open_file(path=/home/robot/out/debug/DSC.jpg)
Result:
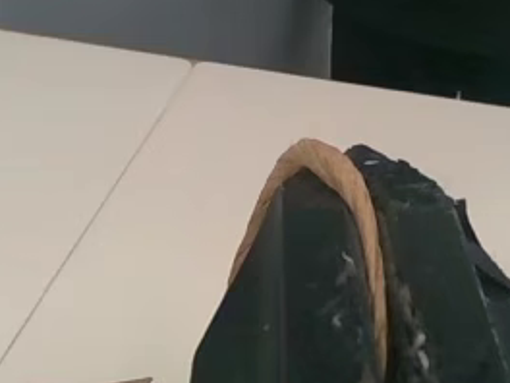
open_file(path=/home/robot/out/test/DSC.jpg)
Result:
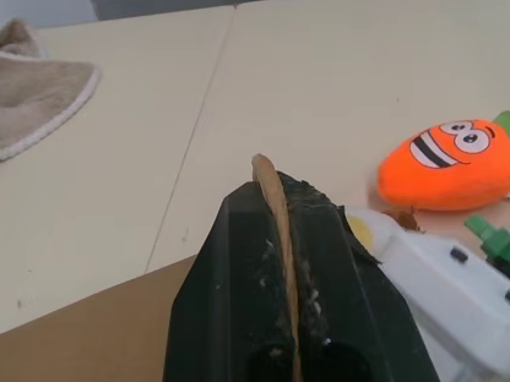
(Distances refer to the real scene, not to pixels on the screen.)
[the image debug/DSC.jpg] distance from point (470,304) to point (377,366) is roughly 1.0 centimeters
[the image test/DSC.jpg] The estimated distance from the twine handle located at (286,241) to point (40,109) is 51.4 centimeters.
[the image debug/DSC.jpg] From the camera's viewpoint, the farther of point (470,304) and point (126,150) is point (126,150).
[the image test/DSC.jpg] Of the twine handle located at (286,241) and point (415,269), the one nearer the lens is the twine handle located at (286,241).
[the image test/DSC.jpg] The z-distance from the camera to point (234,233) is 7.2 centimeters.
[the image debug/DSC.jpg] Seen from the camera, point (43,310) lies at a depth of 40.5 centimeters.
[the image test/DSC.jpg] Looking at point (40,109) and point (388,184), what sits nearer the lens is point (388,184).
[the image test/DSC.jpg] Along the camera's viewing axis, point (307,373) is 6.2 centimeters out.
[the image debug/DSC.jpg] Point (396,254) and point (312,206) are 1.0 centimeters apart.
